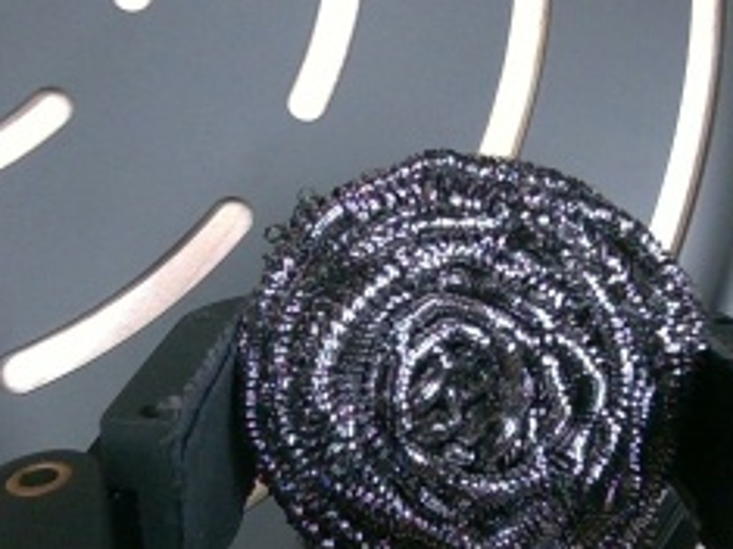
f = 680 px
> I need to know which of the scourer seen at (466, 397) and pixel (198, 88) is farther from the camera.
Pixel (198, 88).
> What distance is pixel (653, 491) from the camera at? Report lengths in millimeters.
Around 80 mm.
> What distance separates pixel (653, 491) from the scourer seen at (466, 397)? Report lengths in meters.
Around 0.027 m.
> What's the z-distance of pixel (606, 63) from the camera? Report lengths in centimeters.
Around 14.8 cm.
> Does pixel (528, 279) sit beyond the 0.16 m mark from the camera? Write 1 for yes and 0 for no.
0
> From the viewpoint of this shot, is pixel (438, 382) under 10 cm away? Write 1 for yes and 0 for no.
1
